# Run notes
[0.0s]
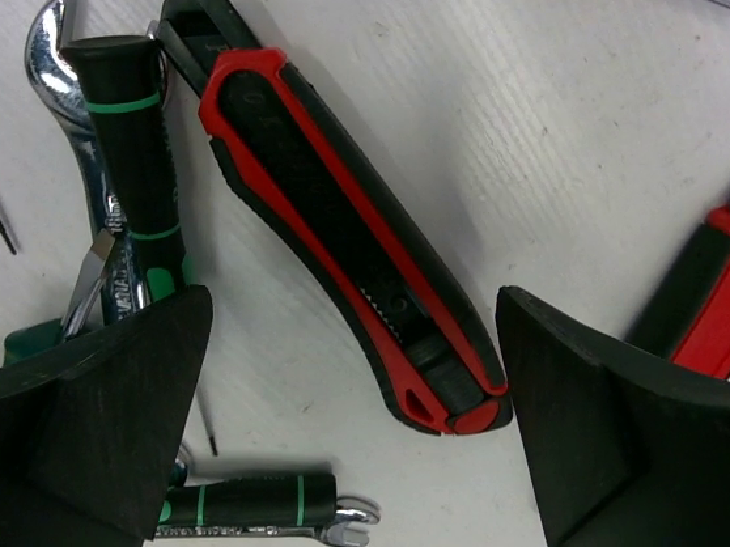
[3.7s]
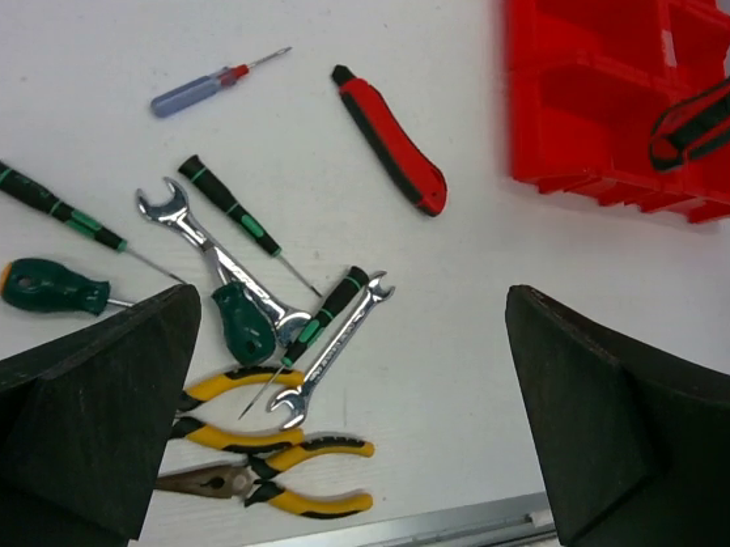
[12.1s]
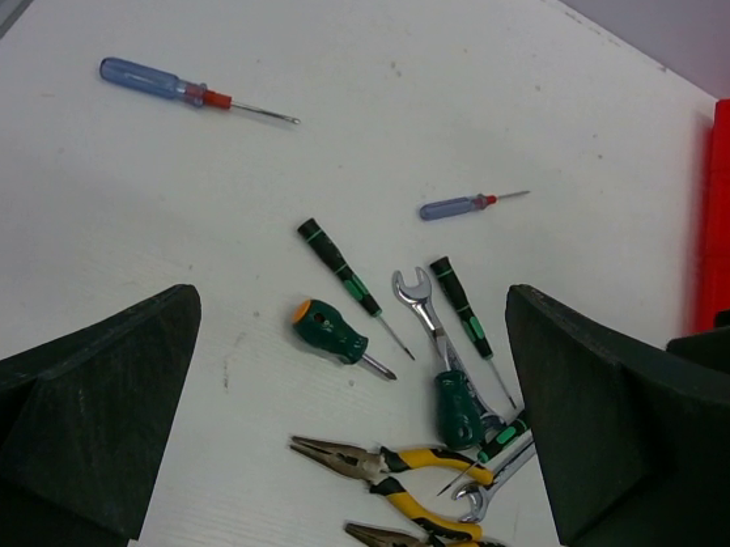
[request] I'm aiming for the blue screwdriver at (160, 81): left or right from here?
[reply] left
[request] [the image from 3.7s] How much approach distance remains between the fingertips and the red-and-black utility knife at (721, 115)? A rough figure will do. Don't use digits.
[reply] nineteen centimetres
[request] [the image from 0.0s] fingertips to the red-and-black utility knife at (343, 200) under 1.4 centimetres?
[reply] no
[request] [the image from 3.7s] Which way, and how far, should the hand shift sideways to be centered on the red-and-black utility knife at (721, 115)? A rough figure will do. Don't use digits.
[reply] twenty-three centimetres right
